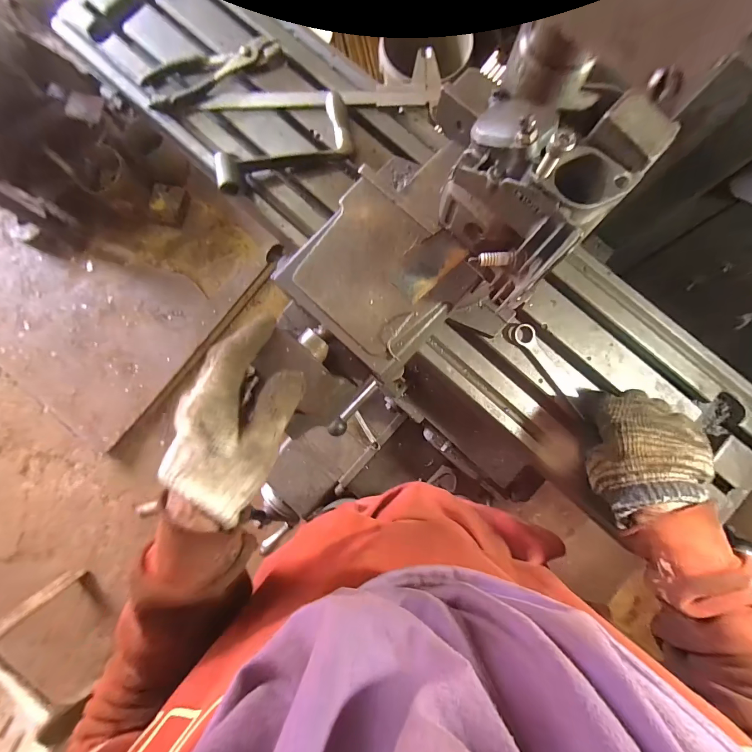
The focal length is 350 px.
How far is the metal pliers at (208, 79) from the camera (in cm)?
48.1
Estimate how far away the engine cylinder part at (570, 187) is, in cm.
24.8
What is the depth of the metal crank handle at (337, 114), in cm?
46.7
